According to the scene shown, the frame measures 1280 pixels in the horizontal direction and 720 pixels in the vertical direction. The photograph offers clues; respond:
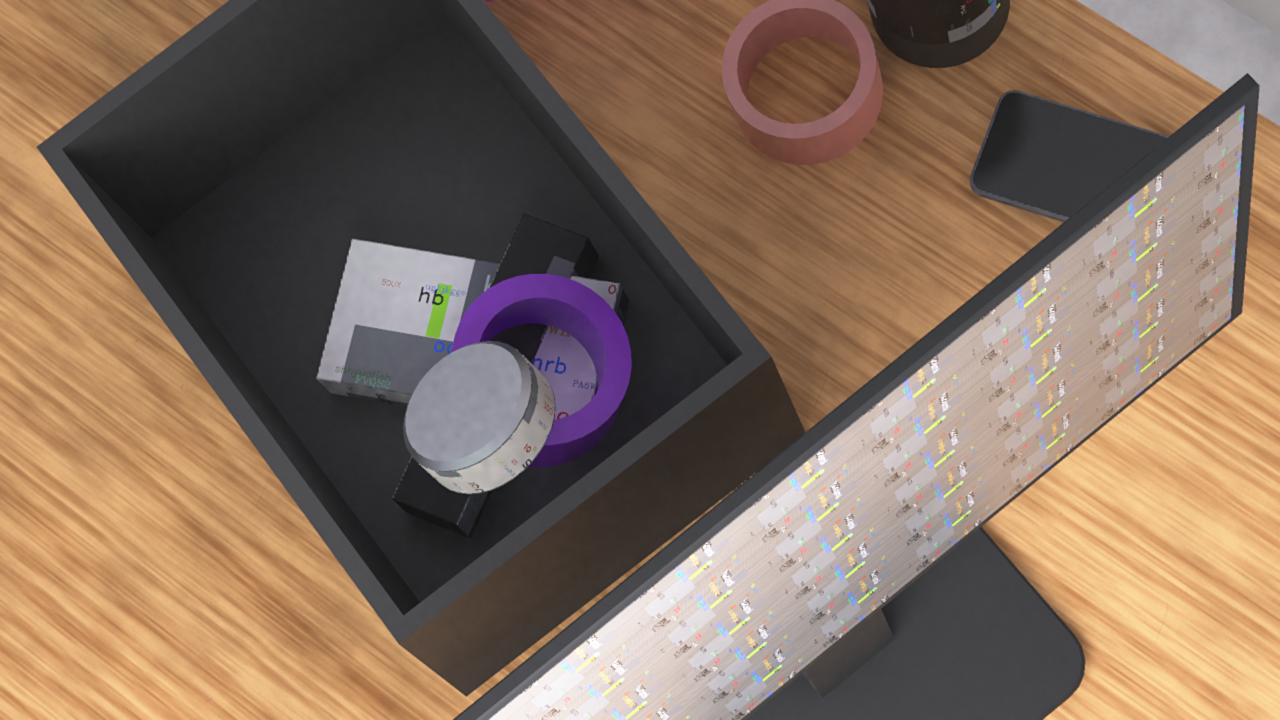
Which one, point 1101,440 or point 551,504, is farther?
point 1101,440

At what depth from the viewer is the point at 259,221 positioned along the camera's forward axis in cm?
194.4

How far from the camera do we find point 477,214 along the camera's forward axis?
1920 millimetres

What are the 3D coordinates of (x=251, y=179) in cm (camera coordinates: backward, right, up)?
(-195.3, -24.9, 11.6)

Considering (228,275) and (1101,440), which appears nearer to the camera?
(1101,440)

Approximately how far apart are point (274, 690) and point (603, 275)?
0.326 metres

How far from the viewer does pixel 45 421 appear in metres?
1.934

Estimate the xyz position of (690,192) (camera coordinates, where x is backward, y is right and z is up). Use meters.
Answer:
(-1.904, 0.032, 0.105)

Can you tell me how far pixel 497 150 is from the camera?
1.930 m

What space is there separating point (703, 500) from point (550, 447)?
108 millimetres

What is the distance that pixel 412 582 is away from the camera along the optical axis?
1.861 m

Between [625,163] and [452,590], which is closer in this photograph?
[452,590]

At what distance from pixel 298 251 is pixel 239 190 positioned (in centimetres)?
5.9

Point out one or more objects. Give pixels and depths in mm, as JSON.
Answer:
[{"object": "can", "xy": [479, 417], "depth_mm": 1708}]

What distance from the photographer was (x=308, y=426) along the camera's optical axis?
190.0cm

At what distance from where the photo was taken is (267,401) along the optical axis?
187.4 cm

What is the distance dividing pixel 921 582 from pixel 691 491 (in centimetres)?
14.7

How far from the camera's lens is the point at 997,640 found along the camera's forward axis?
1784mm
